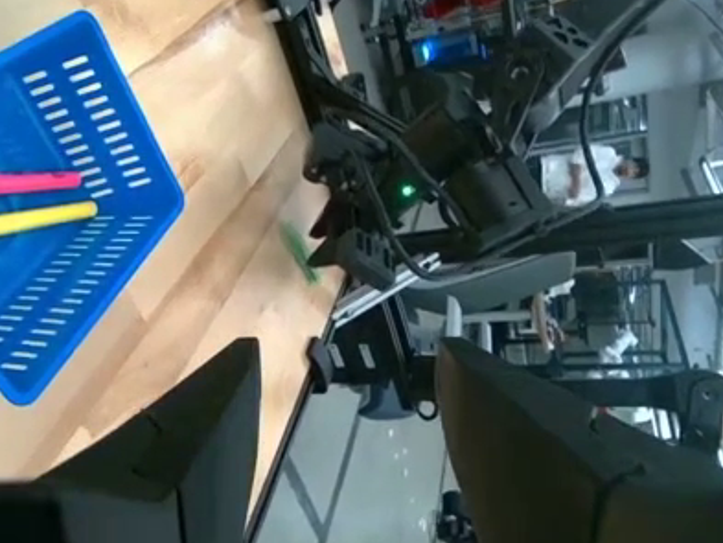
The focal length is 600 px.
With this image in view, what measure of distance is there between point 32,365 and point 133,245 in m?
0.086

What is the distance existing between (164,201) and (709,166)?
4.774 m

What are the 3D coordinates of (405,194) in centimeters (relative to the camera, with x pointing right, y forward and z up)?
(3.6, 51.9, 6.6)

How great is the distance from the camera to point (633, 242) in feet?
2.204

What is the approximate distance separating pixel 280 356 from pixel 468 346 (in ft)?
1.534

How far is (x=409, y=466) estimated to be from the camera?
4018 mm

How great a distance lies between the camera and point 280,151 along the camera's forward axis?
59.2 centimetres

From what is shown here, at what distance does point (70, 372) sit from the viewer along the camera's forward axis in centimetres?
31.5

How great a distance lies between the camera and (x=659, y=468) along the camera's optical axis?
0.064 metres

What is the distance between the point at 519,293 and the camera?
2070 mm

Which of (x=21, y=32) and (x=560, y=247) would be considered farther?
(x=560, y=247)

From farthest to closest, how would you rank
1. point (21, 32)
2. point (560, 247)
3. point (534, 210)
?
1. point (560, 247)
2. point (534, 210)
3. point (21, 32)

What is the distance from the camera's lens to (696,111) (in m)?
4.224

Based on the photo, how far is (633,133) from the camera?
434.0cm

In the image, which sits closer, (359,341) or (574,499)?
(574,499)

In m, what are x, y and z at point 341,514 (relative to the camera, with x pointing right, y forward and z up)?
(-0.104, 2.861, -1.162)

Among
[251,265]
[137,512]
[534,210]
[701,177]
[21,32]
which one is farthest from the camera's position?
[701,177]

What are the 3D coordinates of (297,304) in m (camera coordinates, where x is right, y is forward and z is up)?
(-0.066, 0.599, -0.033)

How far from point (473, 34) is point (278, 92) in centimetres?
369.4

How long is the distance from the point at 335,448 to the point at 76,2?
2.735 meters

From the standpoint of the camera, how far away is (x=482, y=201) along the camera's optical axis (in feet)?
1.544

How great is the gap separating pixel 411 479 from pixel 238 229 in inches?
150.98

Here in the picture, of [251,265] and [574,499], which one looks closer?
[574,499]
